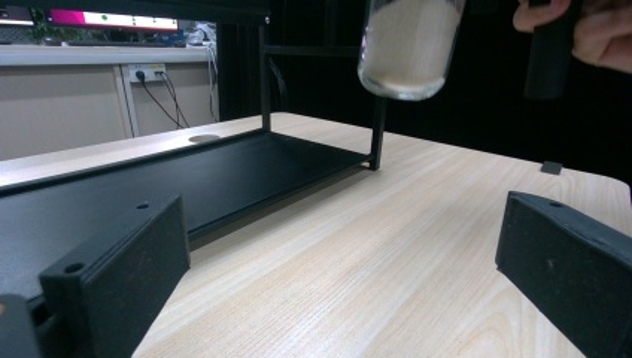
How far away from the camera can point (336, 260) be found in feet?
0.808

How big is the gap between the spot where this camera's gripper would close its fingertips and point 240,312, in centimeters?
12.4

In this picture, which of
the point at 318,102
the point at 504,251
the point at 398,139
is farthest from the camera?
the point at 318,102

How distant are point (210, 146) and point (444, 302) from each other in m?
0.355

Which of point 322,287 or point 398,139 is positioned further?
point 398,139

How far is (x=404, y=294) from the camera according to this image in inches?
8.34

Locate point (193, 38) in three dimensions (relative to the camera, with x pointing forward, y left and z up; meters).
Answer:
(1.979, 0.747, 0.864)

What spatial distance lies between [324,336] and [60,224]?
9.35 inches

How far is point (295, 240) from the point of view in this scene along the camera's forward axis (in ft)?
0.886

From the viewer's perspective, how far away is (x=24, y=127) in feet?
4.076

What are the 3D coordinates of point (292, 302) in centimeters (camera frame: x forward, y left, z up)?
(20.4, 1.3, -7.9)

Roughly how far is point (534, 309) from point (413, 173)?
0.764 feet

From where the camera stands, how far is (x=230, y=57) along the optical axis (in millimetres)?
1374

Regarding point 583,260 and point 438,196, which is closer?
point 583,260

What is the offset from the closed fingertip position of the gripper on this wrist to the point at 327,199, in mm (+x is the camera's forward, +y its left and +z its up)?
(231, -3, -15)

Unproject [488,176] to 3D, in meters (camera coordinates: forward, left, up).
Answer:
(0.412, -0.223, 0.002)

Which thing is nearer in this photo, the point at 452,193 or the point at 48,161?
the point at 452,193

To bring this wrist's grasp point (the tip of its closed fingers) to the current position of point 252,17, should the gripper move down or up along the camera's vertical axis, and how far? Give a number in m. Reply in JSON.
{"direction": "up", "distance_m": 0.228}

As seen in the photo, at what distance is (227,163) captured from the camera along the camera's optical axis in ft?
1.316

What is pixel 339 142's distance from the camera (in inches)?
21.10

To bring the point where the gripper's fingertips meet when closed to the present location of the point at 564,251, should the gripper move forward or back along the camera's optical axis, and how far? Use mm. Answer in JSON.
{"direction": "back", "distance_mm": 40}

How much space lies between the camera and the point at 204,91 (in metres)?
1.784

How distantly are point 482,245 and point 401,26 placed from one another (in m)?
0.185

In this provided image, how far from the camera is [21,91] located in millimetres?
1217

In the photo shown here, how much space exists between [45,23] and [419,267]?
2069mm

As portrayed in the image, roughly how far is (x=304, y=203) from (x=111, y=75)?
1492 mm

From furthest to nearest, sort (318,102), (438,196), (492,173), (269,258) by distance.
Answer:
(318,102) → (492,173) → (438,196) → (269,258)
